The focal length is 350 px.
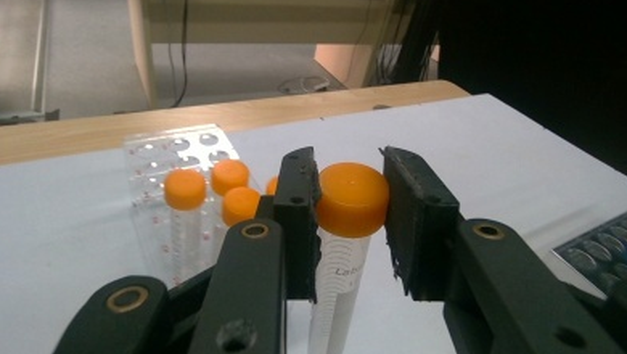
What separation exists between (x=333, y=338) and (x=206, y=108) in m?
0.41

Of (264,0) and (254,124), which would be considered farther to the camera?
(264,0)

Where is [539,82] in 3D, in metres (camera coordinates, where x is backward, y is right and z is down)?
(-1.145, 0.749, -0.312)

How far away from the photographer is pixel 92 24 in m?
2.26

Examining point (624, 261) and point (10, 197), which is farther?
point (10, 197)

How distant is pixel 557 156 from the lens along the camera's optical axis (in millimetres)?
535

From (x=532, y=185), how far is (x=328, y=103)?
12.48 inches

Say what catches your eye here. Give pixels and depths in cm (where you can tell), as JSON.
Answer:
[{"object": "rack", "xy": [172, 150], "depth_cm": 27.4}, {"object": "clear tube", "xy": [338, 288]}]

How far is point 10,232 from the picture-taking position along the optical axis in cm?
27.2

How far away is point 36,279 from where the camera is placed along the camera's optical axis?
0.25m

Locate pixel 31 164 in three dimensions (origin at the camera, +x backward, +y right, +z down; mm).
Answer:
(-330, -269, -12)

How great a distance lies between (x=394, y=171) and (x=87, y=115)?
1.76 m

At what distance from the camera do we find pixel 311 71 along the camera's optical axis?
2.25 metres

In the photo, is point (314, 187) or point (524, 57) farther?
point (524, 57)

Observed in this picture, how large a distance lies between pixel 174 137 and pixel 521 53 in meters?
1.28

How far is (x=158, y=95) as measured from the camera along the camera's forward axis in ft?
5.47

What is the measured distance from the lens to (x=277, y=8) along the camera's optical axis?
4.944 ft

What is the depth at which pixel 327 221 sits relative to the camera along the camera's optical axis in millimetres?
99
